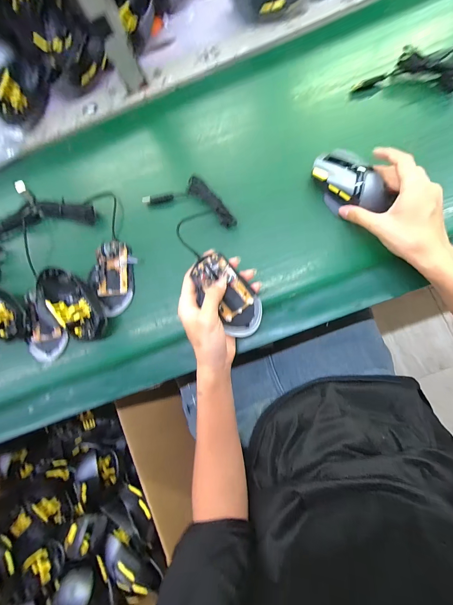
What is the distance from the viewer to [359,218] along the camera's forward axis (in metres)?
0.328

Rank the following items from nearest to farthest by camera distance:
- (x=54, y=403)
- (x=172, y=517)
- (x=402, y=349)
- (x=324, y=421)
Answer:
(x=324, y=421)
(x=54, y=403)
(x=172, y=517)
(x=402, y=349)

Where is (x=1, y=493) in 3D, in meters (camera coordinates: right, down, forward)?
(-0.489, 0.417, 0.566)

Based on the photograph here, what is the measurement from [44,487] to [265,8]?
994mm

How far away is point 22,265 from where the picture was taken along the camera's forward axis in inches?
16.96

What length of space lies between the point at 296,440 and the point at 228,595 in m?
0.163

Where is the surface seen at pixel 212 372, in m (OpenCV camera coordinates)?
(-0.016, 0.085, 0.305)

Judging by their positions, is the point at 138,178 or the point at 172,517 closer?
the point at 138,178

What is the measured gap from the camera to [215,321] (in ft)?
0.968

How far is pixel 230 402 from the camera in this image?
33.6 cm

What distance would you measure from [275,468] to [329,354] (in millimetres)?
196

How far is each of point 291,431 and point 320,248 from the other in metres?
0.261

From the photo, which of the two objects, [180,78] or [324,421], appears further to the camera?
[180,78]

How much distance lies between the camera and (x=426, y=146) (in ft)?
1.231

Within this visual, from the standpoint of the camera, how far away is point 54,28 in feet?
1.320

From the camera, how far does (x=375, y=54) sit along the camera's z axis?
1.277 feet

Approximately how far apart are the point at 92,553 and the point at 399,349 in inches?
43.48

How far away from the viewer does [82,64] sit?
40.1cm

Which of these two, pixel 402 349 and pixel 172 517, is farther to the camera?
pixel 402 349

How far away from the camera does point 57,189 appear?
0.414 meters

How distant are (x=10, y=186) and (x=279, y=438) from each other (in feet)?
1.913

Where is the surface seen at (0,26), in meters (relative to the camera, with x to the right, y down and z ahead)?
(-0.361, -0.441, 0.404)

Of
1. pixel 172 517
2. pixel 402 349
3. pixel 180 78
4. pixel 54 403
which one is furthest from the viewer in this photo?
pixel 402 349
